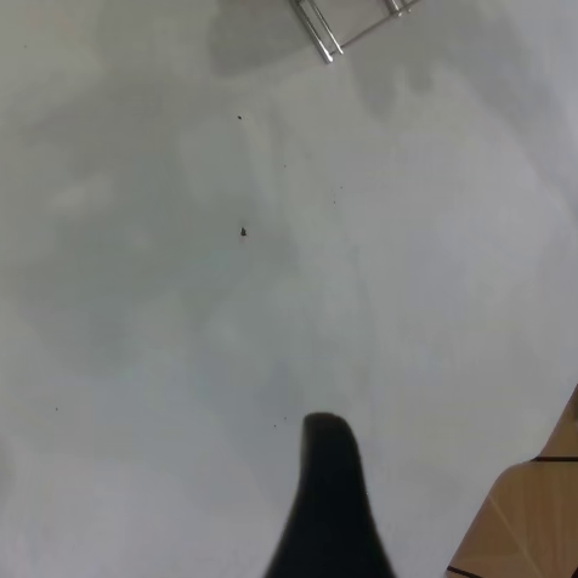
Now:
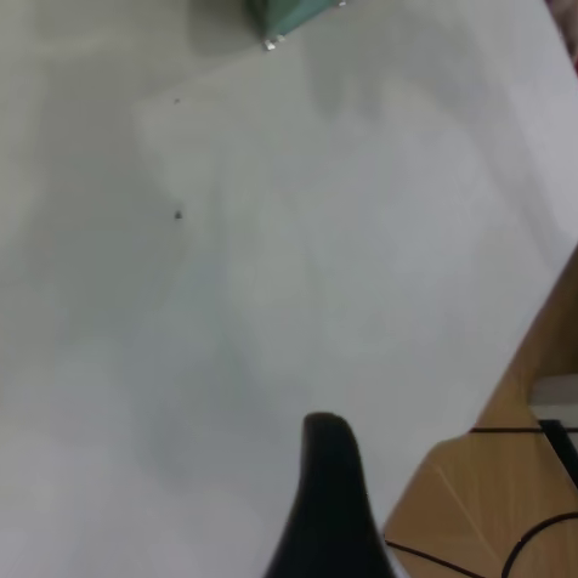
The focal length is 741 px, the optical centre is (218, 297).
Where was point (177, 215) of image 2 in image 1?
[242, 232]
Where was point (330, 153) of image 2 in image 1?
[390, 168]
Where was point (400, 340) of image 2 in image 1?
[463, 361]
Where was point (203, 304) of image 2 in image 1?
[264, 324]
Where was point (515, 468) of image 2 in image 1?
[562, 489]
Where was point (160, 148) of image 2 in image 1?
[221, 165]
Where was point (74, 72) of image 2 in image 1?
[136, 89]
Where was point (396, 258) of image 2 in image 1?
[458, 275]
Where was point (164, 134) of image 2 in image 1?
[224, 150]
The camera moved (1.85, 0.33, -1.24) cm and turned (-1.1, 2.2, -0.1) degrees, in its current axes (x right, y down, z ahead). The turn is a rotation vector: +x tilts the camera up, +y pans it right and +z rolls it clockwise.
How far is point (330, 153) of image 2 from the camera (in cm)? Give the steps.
Match in image 1: (390, 168)
Lens distortion: small
Without the rotation = (390, 168) rotated by (1.1, -2.2, 0.1) degrees = (361, 155)
Parallax in x = 361 − 330 = 31 px
Pixels from centre = 361 − 218 = 143 px
Depth = (focal length × move right − pixels from centre × move ahead) / parallax = (741 × 1.85 − 143 × (-1.24)) / 31 = (1370.85 − (-177.32)) / 31 = 1548.17 / 31 = 49.9 cm
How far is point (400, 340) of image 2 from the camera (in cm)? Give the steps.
Match in image 1: (463, 361)
Lens distortion: small
Without the rotation = (463, 361) rotated by (1.1, -2.2, 0.1) degrees = (431, 346)
Parallax in x = 431 − 400 = 31 px
Pixels from centre = 431 − 218 = 213 px
Depth = (focal length × move right − pixels from centre × move ahead) / parallax = (741 × 1.85 − 213 × (-1.24)) / 31 = (1370.85 − (-264.12)) / 31 = 1634.97 / 31 = 52.7 cm
